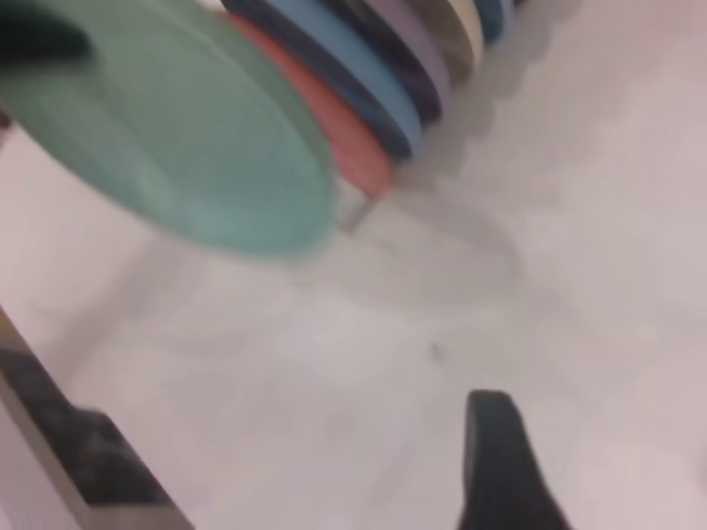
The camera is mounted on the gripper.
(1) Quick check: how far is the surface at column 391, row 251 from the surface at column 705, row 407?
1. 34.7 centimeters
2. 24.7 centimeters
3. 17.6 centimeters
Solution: 2
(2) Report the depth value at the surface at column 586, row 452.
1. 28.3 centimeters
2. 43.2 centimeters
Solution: 2
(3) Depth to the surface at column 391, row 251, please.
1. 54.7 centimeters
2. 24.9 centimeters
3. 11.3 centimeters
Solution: 1
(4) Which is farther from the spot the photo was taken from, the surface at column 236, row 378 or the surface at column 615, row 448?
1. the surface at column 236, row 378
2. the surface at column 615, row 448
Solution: 1
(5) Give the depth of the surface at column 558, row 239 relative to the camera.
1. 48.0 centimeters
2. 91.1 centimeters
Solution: 1
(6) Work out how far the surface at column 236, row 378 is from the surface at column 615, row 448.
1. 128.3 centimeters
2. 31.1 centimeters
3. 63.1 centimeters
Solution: 2
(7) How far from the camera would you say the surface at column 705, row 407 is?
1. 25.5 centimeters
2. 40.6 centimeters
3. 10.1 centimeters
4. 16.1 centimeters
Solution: 2
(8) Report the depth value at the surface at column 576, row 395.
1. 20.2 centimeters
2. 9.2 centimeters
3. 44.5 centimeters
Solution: 3
